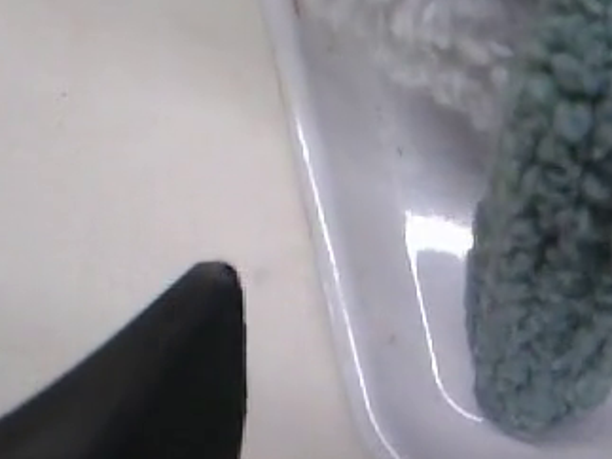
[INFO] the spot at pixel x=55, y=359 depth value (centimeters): 23.4
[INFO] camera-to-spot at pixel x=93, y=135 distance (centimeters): 24.6
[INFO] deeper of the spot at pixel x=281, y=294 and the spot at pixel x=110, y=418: spot at pixel x=281, y=294
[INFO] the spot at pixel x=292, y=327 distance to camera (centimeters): 22.2
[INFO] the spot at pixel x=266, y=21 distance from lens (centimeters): 24.2
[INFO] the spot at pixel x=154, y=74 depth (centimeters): 24.6
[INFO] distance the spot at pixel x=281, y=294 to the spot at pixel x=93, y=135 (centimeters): 6.6
